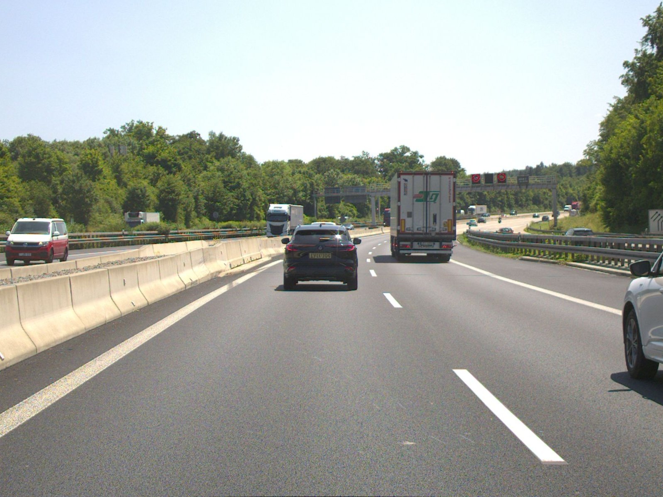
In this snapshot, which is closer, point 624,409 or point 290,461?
point 290,461

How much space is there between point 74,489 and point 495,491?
8.06 feet

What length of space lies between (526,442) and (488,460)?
2.68 feet

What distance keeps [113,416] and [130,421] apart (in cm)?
49

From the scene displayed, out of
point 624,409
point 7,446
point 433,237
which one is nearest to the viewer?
point 7,446

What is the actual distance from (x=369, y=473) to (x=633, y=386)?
5700 mm

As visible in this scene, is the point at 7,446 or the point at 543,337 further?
the point at 543,337

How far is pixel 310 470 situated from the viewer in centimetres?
900

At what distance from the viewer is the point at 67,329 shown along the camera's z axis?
59.9 feet

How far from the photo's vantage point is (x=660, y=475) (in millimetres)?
8906

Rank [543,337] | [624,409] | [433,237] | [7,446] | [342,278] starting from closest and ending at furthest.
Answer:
[7,446] < [624,409] < [543,337] < [342,278] < [433,237]

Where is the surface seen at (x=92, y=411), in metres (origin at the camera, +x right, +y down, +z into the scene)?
(-2.00, 1.35, 11.87)

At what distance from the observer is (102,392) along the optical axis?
42.9ft

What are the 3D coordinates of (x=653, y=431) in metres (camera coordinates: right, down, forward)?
(2.44, 1.38, 10.79)

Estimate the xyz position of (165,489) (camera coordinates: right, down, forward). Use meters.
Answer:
(-0.96, 1.38, 8.18)

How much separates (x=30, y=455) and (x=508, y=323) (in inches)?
562

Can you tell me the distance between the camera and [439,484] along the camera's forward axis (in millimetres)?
8532

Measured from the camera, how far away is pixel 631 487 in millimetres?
8440

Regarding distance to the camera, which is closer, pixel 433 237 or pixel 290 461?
pixel 290 461

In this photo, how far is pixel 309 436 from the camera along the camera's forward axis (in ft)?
34.4

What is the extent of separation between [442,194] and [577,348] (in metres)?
43.3

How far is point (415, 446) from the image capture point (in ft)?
32.9

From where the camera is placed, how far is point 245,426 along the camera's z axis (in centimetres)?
1094
